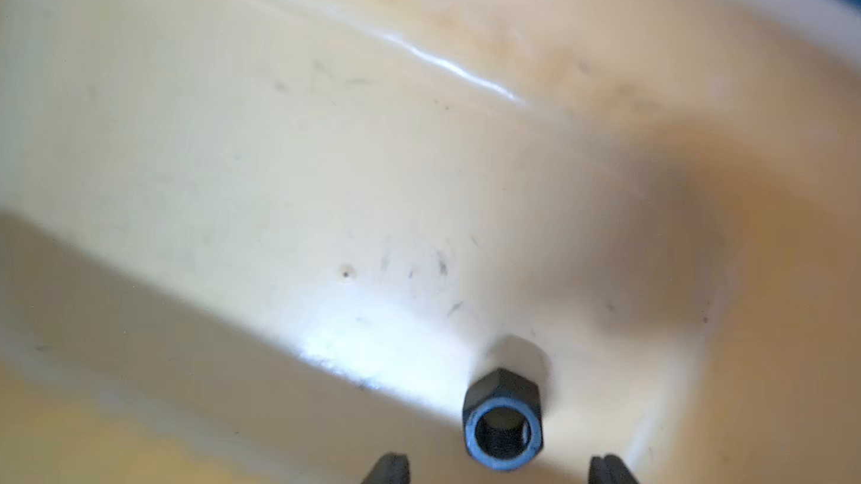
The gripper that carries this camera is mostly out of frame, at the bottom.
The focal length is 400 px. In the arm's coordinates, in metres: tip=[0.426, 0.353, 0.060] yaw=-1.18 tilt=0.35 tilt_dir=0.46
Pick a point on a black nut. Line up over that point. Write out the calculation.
Black nut: pixel (504, 422)
Spot straight below the gripper: (493, 411)
Offset right in the image ≈ 0.004 m
Offset up in the image ≈ -0.004 m
Image right, in the arm's axes = (cos(yaw), sin(yaw)) = (cos(-1.18), sin(-1.18)) = (0.381, -0.925)
Image up, in the arm's axes = (-sin(yaw), cos(yaw)) = (0.925, 0.381)
Move = offset right × image right + offset up × image up = 0.004 × (0.381, -0.925) + (-0.004) × (0.925, 0.381) = (-0.002, -0.005) m
Goal = tip + move = (0.426, 0.353) + (-0.002, -0.005) = (0.424, 0.348) m
Length of the move = √((-0.002)² + (-0.005)²) = 0.005 m
Already lined up (within 0.02 m)? 0.005 < 0.02, so yes
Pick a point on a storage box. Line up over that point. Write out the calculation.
Storage box: pixel (280, 153)
Spot straight below the gripper: (493, 411)
Offset right in the image ≈ -0.066 m
Offset up in the image ≈ 0.076 m
Image right, in the arm's axes = (cos(yaw), sin(yaw)) = (cos(-1.18), sin(-1.18)) = (0.381, -0.925)
Image up, in the arm's axes = (-sin(yaw), cos(yaw)) = (0.925, 0.381)
Move = offset right × image right + offset up × image up = -0.066 × (0.381, -0.925) + 0.076 × (0.925, 0.381) = (0.045, 0.090) m
Goal = tip + move = (0.426, 0.353) + (0.045, 0.090) = (0.471, 0.443) m
Length of the move = √(0.045² + 0.090²) = 0.101 m
Already lined up (within 0.02 m)? 0.101 ≥ 0.02, so no
